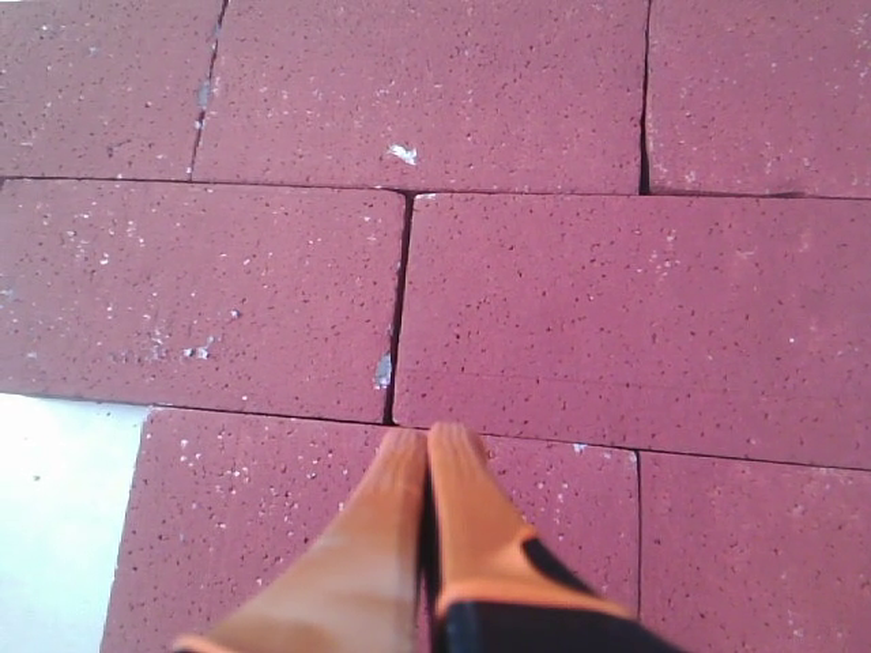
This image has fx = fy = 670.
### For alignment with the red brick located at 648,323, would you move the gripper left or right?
right

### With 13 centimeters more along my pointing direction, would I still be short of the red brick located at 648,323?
yes

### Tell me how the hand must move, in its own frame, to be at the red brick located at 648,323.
10.1 centimeters to the right, then 4.6 centimeters down, then 18.2 centimeters forward

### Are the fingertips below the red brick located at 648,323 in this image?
yes

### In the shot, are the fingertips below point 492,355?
yes

